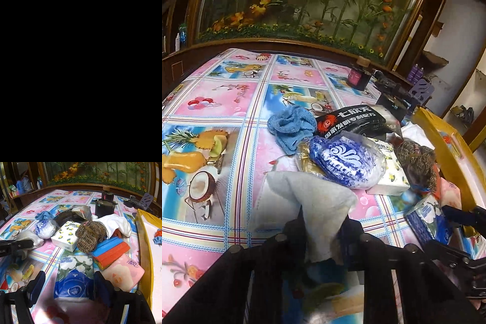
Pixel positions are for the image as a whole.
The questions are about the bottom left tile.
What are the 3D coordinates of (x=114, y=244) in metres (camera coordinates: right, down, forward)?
(0.069, 0.003, 0.161)

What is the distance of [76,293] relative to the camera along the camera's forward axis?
0.314 ft

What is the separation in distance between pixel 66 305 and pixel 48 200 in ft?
1.698

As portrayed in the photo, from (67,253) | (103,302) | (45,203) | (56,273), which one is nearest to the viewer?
(103,302)

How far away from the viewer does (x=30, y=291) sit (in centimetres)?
5.8

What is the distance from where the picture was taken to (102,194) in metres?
0.208

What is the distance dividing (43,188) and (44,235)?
5.051 feet

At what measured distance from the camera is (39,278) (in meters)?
0.082

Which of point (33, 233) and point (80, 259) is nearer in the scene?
point (80, 259)

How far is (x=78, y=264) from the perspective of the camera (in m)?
0.124

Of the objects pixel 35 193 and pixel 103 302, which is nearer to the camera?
pixel 103 302

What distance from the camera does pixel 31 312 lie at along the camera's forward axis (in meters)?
0.083

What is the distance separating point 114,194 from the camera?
0.534m

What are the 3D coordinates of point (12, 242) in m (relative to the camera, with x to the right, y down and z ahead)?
(-0.114, -0.003, 0.106)

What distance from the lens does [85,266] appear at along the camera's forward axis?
12.2 centimetres

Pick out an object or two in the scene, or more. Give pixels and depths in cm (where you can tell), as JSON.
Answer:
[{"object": "yellow tray", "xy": [143, 242]}, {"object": "blue tissue pack", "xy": [74, 278], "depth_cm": 10.9}]

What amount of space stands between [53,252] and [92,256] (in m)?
0.086

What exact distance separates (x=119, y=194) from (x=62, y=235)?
1.255 m
